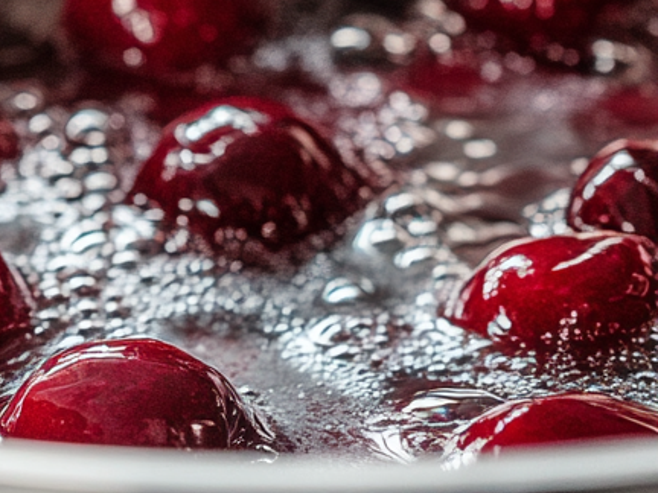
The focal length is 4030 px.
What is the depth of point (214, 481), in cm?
28.6
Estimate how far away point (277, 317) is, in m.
0.41
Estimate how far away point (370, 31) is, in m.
0.49
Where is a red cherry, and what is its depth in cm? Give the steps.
Location: (128, 400)
Edges: (14, 394), (242, 407)
Span in the image = √((242 - 14)² + (407 - 394)²) = 228 px
Real span ≈ 2.0 cm
Depth = focal length × real span / span in the image = 4030 × 2.0 / 228 = 35.4 cm
